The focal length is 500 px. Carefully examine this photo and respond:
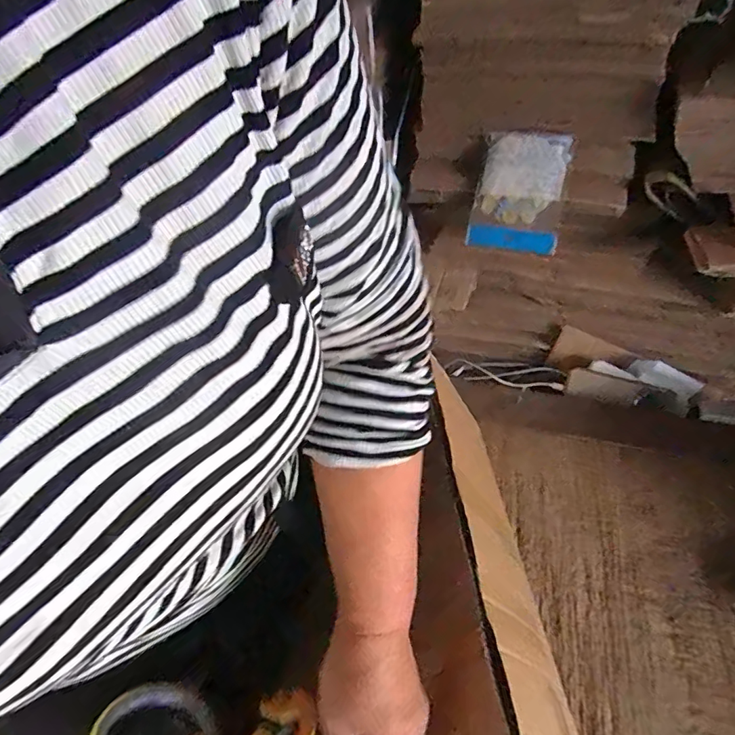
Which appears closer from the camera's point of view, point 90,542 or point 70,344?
point 70,344

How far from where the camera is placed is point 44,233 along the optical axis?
0.468 ft

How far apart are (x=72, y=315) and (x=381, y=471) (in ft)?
0.755

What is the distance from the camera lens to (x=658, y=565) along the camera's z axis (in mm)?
588

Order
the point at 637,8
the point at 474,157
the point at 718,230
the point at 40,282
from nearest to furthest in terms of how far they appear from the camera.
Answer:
the point at 40,282, the point at 637,8, the point at 718,230, the point at 474,157

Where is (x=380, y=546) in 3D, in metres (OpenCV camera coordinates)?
(0.009, 0.122, 0.338)

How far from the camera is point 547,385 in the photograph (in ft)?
2.682

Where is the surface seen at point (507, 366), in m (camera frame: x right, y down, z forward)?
(0.239, -0.001, 0.855)

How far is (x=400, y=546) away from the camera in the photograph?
1.127 feet

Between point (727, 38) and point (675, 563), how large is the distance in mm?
679

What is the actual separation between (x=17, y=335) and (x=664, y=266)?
0.850 meters

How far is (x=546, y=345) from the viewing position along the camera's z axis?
0.872 m

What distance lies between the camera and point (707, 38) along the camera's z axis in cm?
70.5

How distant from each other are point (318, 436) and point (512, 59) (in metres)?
0.677

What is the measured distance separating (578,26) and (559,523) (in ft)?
2.075

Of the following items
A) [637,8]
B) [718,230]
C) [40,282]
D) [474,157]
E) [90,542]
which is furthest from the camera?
[474,157]

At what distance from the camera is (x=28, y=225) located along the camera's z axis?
140mm

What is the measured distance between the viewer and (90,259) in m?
0.152

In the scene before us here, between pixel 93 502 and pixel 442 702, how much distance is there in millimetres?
287

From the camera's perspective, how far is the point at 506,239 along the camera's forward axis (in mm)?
824

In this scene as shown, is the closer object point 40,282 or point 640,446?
point 40,282

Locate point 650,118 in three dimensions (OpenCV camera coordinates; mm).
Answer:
(391, -343, 699)

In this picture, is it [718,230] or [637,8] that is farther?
[718,230]
